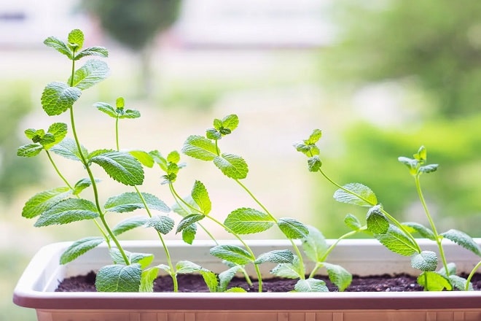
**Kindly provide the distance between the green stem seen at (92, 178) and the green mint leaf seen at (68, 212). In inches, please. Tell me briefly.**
Around 1.4 in, point to point.

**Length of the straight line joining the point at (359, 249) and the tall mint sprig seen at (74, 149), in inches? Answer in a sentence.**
The distance is about 11.0 in.

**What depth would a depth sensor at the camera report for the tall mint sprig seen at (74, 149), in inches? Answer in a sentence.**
The camera is 31.2 in from the tall mint sprig seen at (74, 149).

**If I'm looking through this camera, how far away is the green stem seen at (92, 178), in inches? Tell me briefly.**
Around 30.4 in.

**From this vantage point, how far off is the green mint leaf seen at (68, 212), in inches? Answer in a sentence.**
It's roughly 30.7 in from the lens.

